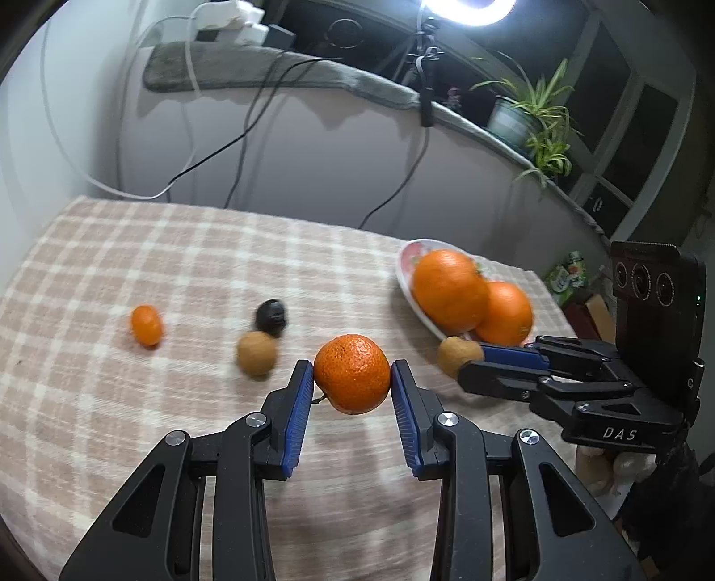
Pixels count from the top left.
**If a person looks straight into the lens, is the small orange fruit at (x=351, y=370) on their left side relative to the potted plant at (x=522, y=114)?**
No.

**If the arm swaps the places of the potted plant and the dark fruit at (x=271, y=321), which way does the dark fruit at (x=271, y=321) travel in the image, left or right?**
Right.

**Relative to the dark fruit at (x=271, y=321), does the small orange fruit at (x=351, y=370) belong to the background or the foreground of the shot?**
The foreground.

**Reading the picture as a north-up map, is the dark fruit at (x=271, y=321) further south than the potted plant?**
Yes.

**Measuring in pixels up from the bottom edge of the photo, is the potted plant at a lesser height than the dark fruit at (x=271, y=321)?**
No.

